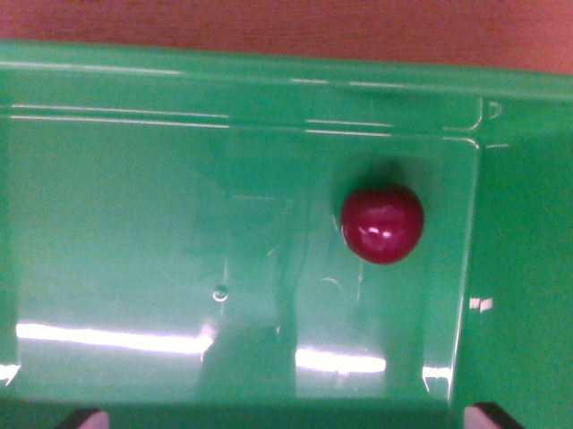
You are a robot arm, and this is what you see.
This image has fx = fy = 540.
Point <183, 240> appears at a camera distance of 36.9 cm.
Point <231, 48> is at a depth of 35.0 cm.
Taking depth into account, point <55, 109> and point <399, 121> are 21.3 cm apart.
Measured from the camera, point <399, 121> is 34.4 cm away.
